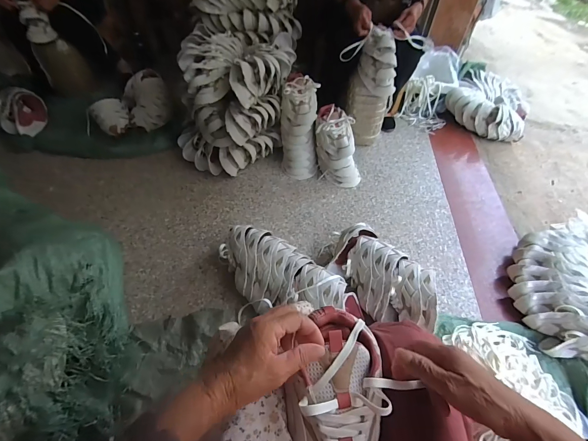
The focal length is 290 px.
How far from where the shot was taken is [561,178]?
4.694 ft

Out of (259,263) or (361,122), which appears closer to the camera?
(259,263)

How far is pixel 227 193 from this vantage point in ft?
3.89

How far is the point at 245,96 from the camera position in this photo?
42.01 inches

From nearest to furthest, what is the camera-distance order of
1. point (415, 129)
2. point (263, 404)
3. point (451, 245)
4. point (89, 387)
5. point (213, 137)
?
point (263, 404)
point (89, 387)
point (451, 245)
point (213, 137)
point (415, 129)

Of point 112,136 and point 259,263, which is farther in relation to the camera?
point 112,136

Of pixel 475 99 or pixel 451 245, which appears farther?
pixel 475 99

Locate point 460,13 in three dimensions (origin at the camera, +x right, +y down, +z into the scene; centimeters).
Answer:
(98.8, -123.1, 175.4)

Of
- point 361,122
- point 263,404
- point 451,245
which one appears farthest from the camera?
point 361,122

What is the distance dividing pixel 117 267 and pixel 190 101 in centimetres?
75.1

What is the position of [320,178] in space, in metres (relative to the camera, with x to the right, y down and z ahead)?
(0.112, -0.178, 1.256)

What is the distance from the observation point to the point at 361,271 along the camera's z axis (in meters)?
0.86

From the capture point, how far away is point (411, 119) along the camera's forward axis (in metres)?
1.60

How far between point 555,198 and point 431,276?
968mm

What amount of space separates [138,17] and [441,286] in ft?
7.54

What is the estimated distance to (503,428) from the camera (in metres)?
0.27

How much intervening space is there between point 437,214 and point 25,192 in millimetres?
1656

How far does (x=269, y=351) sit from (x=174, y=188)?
3.429 feet

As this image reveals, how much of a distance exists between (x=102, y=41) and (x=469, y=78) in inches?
80.09

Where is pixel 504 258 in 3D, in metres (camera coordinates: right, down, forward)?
(0.722, 0.132, 1.012)

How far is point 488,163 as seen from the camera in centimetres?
139.8

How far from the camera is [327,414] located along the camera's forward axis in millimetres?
328

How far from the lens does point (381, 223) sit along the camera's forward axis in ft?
3.63
